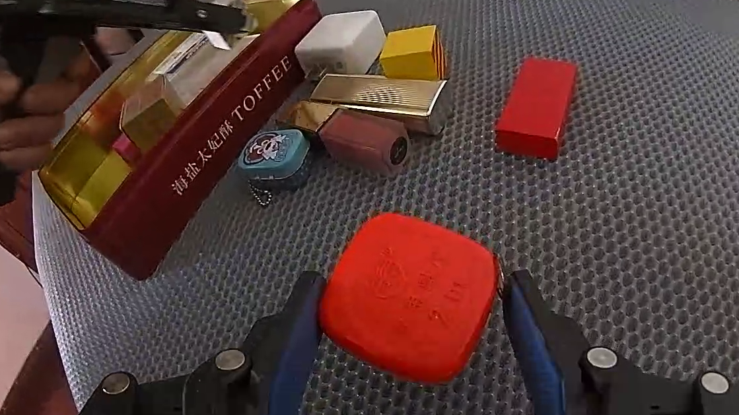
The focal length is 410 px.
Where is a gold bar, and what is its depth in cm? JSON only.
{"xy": [377, 98], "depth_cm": 22.3}
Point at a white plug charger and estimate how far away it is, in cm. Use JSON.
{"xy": [341, 39], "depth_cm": 25.8}
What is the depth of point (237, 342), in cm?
16.9
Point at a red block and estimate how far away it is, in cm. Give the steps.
Position in the image: (537, 108)
Endpoints: (505, 99), (567, 114)
Size in pixels = √((567 − 505)² + (114 − 99)²) = 64 px
Actual size ≈ 3.2 cm
Depth = focal length × actual size / size in pixels = 410 × 3.2 / 64 = 20.5 cm
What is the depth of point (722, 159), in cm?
16.6
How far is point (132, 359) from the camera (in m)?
0.176
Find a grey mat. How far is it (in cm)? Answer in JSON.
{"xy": [682, 191], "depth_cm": 16.1}
